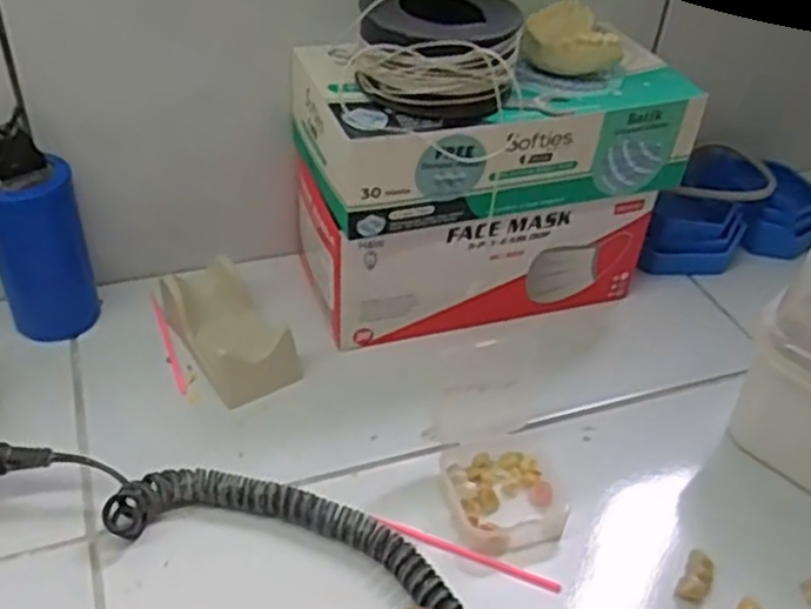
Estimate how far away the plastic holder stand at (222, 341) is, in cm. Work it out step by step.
Endpoints: (169, 274), (257, 399)
Physical size ≈ 9.1 cm
Apparent size = √((257 − 169)² + (399 − 274)²) = 153 px
Focal length ≈ 820 px
Distance = focal length × physical size / apparent size = 820 × 9.1 / 153 = 48.8 cm
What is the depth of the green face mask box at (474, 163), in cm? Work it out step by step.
Endpoints: (293, 137), (700, 126)
Physical size ≈ 23.8 cm
Apparent size = √((700 − 293)² + (137 − 126)²) = 407 px
Distance = focal length × physical size / apparent size = 820 × 23.8 / 407 = 48.0 cm
